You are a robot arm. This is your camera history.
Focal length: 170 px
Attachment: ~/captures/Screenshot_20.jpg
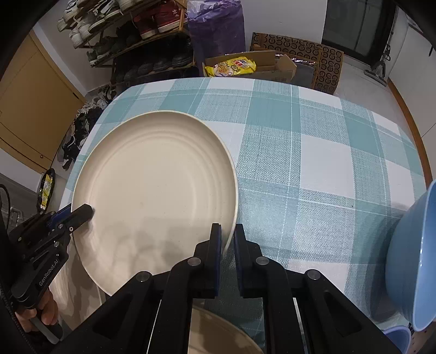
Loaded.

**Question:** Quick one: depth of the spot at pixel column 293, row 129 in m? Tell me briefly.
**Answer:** It's 0.197 metres away.

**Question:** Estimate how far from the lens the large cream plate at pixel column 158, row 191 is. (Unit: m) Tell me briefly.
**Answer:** The depth is 0.156 metres.

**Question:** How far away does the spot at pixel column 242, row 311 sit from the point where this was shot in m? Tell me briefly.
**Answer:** Close to 0.137 metres.

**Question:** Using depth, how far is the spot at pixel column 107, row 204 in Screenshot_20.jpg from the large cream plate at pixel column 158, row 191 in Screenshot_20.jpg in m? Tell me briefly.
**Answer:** Somewhere around 0.071 metres.

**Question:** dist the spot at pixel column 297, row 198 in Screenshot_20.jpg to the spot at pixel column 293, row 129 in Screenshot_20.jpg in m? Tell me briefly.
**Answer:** Close to 0.092 metres.

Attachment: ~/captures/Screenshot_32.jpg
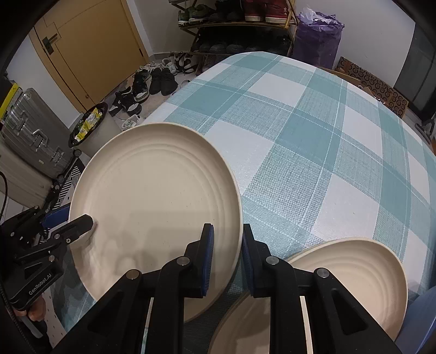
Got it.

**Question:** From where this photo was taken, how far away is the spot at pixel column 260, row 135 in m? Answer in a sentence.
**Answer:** The spot at pixel column 260, row 135 sits about 0.183 metres away.

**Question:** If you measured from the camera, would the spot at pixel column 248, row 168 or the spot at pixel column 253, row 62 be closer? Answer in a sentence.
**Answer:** The spot at pixel column 248, row 168 is nearer the lens.

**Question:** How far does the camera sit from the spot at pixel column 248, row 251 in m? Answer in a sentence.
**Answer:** The camera is 0.087 metres from the spot at pixel column 248, row 251.

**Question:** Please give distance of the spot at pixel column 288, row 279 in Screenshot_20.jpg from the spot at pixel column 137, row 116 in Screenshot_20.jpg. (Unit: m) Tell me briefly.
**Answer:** Looks like 0.207 metres.

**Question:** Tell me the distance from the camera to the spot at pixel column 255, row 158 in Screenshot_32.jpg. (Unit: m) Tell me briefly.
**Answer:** About 0.172 metres.

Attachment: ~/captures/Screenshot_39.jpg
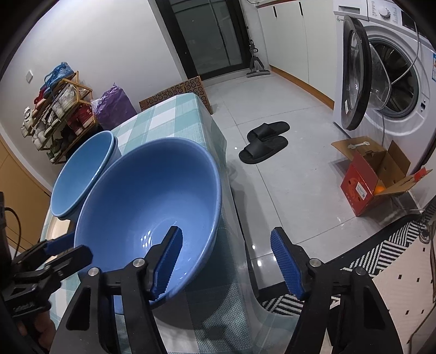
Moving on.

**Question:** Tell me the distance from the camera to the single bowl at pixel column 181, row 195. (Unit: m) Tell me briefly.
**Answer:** It's roughly 0.192 metres from the lens.

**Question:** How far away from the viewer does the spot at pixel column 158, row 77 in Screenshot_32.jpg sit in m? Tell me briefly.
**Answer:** Maybe 0.947 metres.

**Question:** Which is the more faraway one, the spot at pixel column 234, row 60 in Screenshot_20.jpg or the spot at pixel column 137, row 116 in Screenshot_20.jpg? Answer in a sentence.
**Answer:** The spot at pixel column 234, row 60 in Screenshot_20.jpg is the more distant one.

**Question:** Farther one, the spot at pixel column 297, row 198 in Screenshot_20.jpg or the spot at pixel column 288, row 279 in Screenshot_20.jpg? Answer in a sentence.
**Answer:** That would be the spot at pixel column 297, row 198 in Screenshot_20.jpg.

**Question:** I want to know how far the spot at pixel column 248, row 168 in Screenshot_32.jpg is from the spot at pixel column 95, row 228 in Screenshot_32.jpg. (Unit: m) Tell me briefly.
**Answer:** Roughly 0.188 metres in a straight line.

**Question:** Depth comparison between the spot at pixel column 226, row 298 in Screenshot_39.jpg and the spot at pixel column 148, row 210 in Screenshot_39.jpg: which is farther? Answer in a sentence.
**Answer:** The spot at pixel column 148, row 210 in Screenshot_39.jpg is further.

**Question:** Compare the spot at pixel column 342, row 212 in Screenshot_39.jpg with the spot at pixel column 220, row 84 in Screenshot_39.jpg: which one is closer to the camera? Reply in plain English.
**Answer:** Looks like the spot at pixel column 342, row 212 in Screenshot_39.jpg.

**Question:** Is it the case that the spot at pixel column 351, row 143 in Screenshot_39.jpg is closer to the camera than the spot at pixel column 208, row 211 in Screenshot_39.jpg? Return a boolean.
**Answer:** false

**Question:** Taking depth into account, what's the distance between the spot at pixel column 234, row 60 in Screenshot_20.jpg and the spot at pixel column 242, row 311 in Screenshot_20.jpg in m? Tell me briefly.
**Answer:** roughly 0.720 metres

